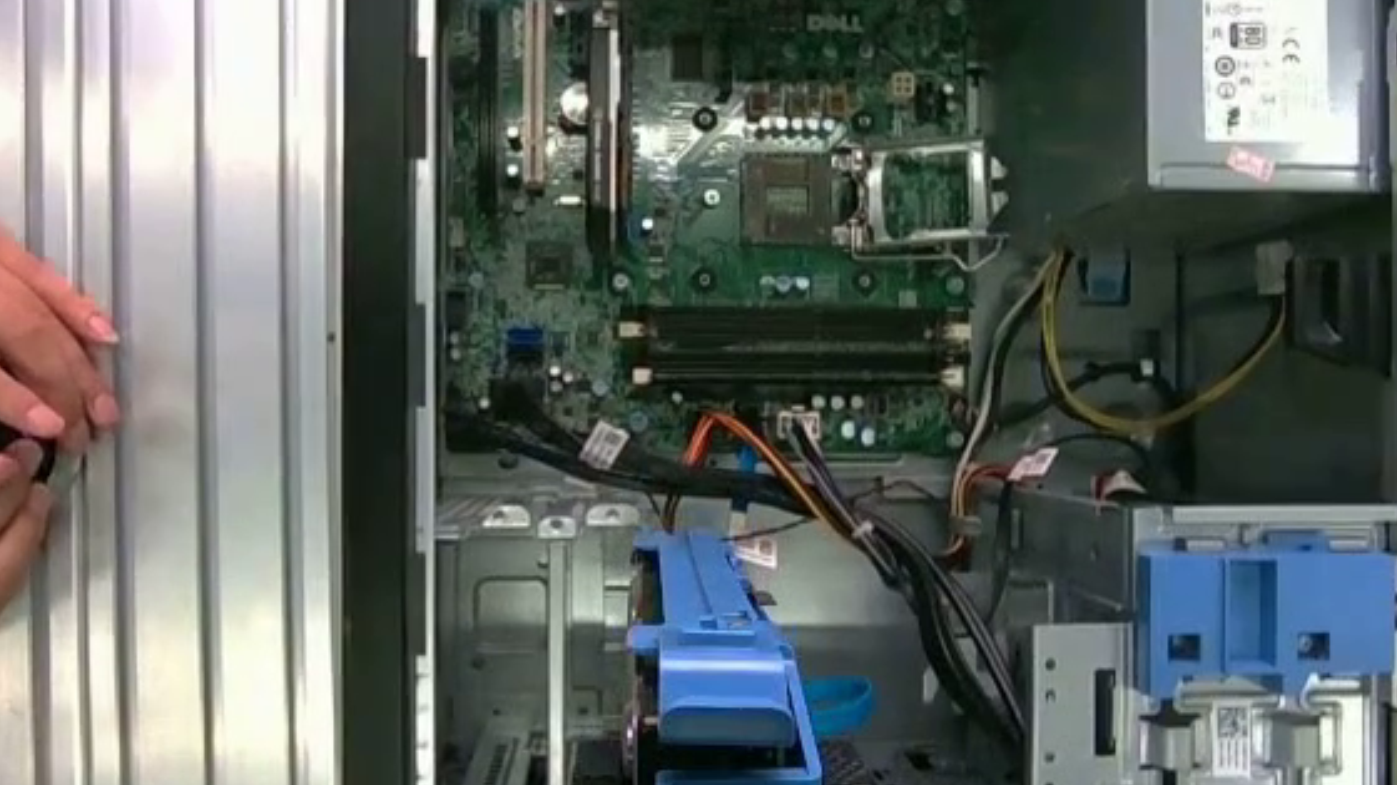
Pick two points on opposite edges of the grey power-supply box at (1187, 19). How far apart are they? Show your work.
Physical span ≈ 15.9 cm
Endpoints: (985, 28), (1381, 12)
Span in the image = √((1381 - 985)² + (28 - 12)²) = 396 px
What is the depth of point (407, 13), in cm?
29.9
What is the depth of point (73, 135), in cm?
46.7
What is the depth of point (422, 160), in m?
0.304
